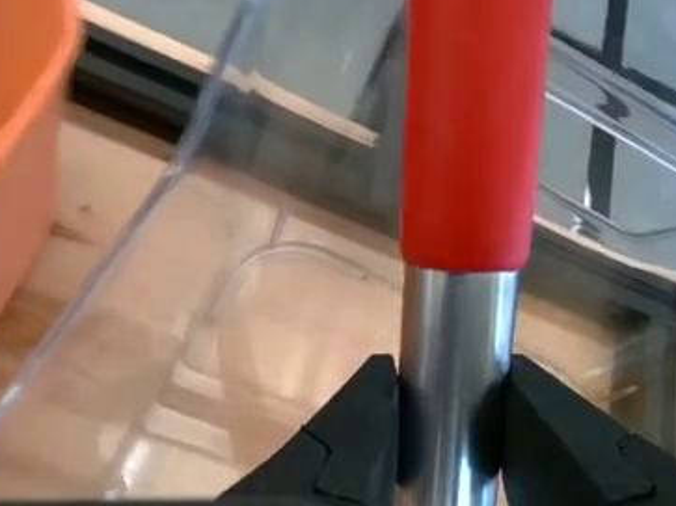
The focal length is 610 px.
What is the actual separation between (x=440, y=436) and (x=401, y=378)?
0.035ft

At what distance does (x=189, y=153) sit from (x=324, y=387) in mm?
93

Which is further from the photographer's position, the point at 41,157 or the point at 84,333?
the point at 84,333

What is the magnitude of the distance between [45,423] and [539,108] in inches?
6.08

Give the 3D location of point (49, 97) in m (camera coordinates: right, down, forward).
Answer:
(-0.058, -0.031, 0.129)

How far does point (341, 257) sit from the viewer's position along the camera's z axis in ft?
0.725

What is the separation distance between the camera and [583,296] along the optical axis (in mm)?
230

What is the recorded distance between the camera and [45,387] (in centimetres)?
17.5

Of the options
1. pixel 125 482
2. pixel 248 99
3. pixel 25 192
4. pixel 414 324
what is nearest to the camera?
pixel 414 324

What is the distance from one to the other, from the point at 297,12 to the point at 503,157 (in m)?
0.183

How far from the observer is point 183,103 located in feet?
0.691

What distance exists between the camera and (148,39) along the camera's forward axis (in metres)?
0.238

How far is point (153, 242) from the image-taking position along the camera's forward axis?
0.203m

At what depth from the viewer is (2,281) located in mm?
158

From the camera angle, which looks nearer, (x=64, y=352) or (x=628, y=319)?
(x=64, y=352)

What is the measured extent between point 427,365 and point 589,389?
15.6 centimetres

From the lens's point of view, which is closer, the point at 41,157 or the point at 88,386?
the point at 41,157

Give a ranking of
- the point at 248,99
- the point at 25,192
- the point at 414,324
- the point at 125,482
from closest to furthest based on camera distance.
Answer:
1. the point at 414,324
2. the point at 25,192
3. the point at 125,482
4. the point at 248,99

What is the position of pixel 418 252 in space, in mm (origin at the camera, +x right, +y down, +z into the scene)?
(12, 0, 90)

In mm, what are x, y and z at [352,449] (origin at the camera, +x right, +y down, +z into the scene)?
(2, 22, 69)

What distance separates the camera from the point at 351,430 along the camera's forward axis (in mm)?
73

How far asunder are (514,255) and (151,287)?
0.452ft

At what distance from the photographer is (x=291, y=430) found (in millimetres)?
189
